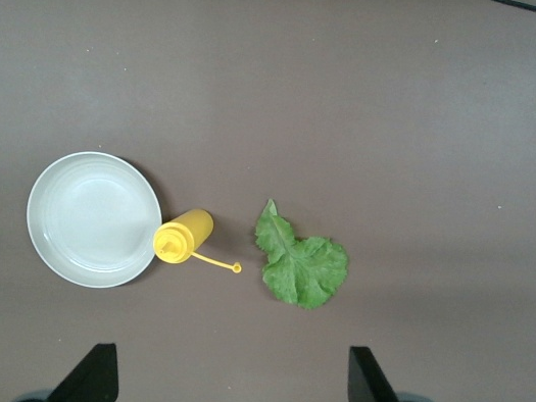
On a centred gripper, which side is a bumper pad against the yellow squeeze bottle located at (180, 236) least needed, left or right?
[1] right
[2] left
[1]
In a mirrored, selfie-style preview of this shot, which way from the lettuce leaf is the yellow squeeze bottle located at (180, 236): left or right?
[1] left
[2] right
[2]
